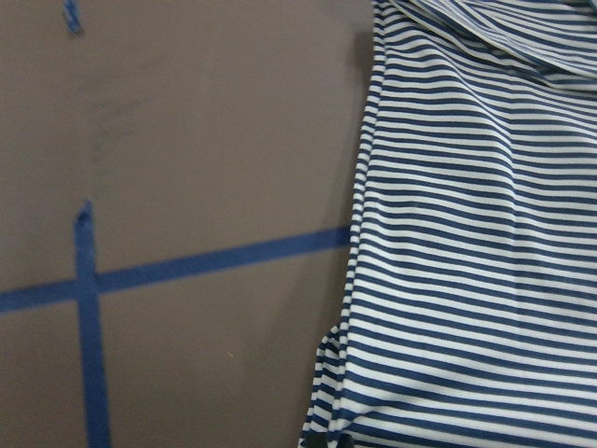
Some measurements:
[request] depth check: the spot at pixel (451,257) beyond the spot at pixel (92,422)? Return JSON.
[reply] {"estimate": true}
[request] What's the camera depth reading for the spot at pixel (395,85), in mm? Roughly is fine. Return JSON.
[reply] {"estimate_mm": 255}
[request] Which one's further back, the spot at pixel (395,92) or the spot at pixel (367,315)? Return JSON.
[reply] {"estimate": "spot at pixel (395,92)"}
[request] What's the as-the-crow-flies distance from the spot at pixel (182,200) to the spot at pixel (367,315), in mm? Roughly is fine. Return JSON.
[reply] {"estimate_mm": 112}
